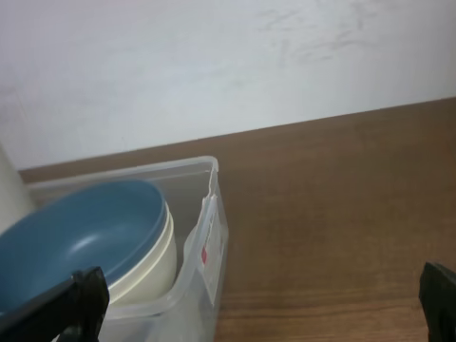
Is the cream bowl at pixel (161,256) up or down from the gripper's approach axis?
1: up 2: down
2: down
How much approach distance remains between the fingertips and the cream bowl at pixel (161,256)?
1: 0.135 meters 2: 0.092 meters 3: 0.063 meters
1: 0.135 meters
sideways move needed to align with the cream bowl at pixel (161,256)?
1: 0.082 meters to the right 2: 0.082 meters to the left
2: 0.082 meters to the left
